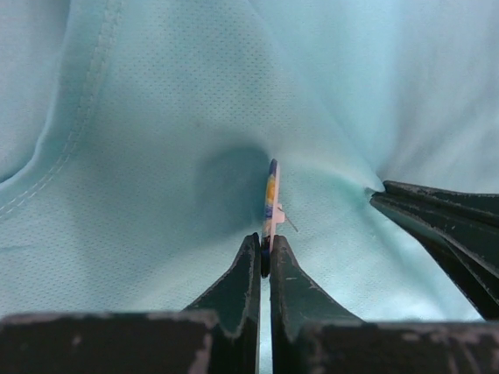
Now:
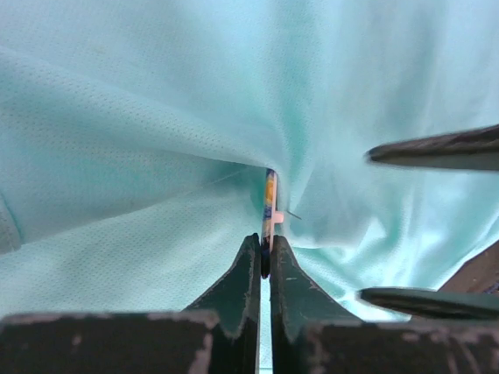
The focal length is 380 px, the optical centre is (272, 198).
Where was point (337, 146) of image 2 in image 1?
[475, 176]
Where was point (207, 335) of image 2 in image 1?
on the gripper
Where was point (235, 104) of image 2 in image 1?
[403, 119]
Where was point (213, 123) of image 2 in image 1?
[381, 134]
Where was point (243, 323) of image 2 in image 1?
on the gripper
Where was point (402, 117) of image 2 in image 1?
out of view
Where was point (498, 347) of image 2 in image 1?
on the gripper
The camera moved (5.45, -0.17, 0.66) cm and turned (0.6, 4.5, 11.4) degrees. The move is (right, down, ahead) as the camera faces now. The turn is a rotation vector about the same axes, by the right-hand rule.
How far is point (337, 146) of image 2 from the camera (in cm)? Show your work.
Match in image 1: (475, 176)
Lens distortion: small
With the camera's turn undone = (475, 176) rotated by (-0.6, -4.5, -11.4) degrees = (431, 145)
Parallax in x = 431 - 337 = 94 px
Pixels from centre = 431 - 272 = 159 px
Depth = (focal length * move right - pixels from centre * move ahead) / parallax = (380 * 5.45 - 159 * 0.66) / 94 = (2071 - 104.94) / 94 = 1966.06 / 94 = 20.9 cm
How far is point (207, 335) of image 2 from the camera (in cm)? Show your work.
Match in image 1: it moves with the camera, so can't triangulate
Depth ≈ 3.4 cm
